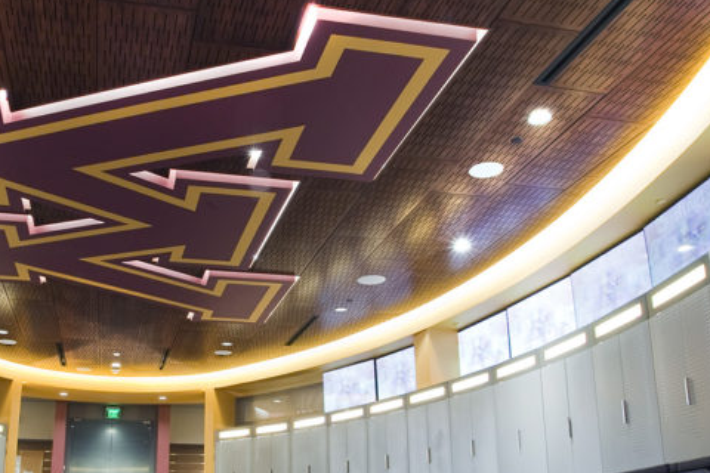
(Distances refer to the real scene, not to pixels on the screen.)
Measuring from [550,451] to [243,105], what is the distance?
5.48 meters

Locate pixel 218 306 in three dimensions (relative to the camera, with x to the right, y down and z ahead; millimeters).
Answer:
(-1995, 1029, 10224)

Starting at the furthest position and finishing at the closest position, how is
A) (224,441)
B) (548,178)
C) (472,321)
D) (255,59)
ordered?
(224,441) → (472,321) → (548,178) → (255,59)

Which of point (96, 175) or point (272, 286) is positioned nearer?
point (96, 175)

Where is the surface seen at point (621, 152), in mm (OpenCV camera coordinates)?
(2442, -734, 7325)

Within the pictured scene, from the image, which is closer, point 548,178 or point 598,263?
point 548,178

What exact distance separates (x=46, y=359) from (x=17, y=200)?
24.9 ft

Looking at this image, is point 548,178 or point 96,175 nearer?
point 96,175

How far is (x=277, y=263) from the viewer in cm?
910

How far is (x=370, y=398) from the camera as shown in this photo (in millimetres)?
13176

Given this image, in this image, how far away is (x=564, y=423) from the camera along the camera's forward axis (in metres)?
8.37

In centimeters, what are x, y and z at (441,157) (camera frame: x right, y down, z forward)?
(75, -69, 694)

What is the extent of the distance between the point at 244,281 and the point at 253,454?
248 inches

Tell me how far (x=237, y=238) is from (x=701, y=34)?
460cm

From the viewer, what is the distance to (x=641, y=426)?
284 inches

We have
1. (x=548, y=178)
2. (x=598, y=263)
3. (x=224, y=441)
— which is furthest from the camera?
(x=224, y=441)

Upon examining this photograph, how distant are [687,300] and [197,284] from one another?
5661 millimetres

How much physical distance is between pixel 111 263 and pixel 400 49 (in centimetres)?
486

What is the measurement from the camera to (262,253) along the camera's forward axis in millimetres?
8763

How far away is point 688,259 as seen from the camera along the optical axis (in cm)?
746

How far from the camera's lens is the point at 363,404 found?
41.4 feet

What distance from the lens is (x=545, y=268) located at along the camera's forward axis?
9.28m

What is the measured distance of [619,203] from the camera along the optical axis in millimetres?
7824
